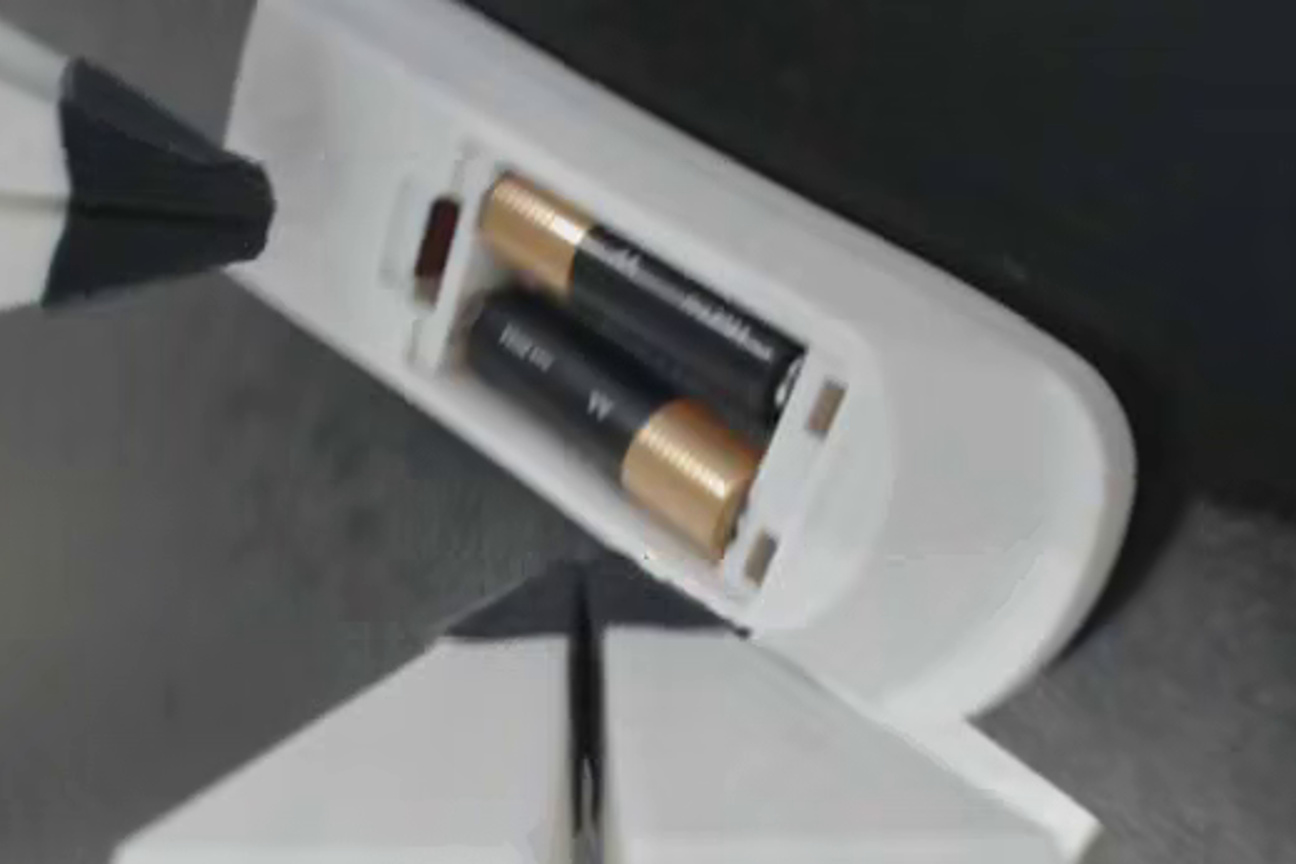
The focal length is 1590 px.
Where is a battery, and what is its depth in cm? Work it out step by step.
Location: (677, 460)
Opposite edges: (587, 447), (648, 370)
Size in pixels = sqrt((648 - 587)^2 + (447 - 370)^2) = 98 px
Real size: about 1.2 cm
Depth = focal length * real size / size in pixels = 1590 * 1.2 / 98 = 19.5 cm
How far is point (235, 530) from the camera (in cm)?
28.8
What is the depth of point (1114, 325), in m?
0.173
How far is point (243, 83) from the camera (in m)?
0.219
